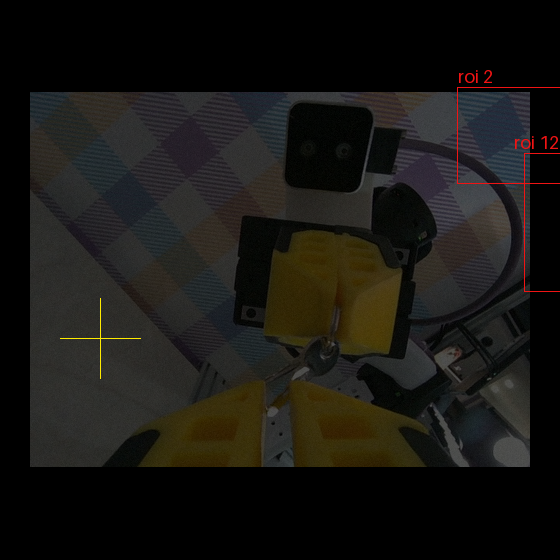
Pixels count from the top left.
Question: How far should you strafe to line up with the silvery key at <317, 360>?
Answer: Right by 12mm.

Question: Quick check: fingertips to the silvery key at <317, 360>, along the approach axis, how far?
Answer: 5mm.

